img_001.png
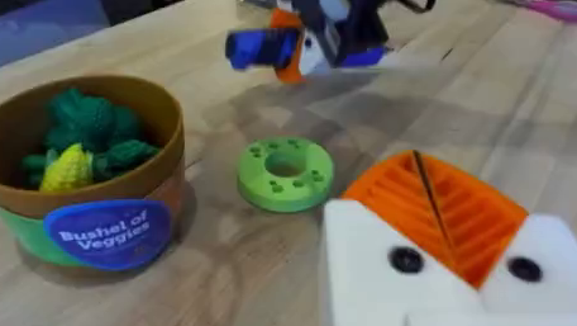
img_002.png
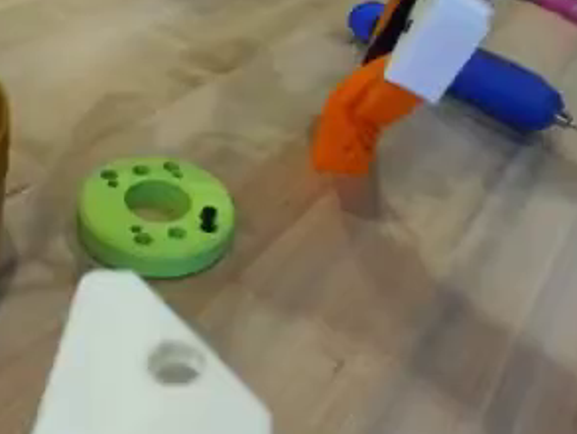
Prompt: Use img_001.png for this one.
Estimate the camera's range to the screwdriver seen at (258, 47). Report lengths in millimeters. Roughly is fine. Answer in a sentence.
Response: The depth of the screwdriver seen at (258, 47) is 447 millimeters.

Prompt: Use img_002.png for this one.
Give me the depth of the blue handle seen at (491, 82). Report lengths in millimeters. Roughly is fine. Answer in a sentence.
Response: The blue handle seen at (491, 82) is at a depth of 588 millimeters.

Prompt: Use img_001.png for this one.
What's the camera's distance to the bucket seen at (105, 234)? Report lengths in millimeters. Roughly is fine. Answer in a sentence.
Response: The bucket seen at (105, 234) is at a depth of 300 millimeters.

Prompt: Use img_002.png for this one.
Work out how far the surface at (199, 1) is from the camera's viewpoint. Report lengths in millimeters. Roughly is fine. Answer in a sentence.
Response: The z-distance from the camera to the surface at (199, 1) is 671 millimeters.

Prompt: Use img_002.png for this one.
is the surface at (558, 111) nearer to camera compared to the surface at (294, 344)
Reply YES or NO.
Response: NO

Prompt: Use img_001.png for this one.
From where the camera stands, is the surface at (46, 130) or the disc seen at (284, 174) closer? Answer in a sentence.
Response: Of the surface at (46, 130) and the disc seen at (284, 174), the one in front from the camera's view is the surface at (46, 130).

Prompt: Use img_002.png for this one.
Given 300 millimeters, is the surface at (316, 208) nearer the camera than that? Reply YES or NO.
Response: NO

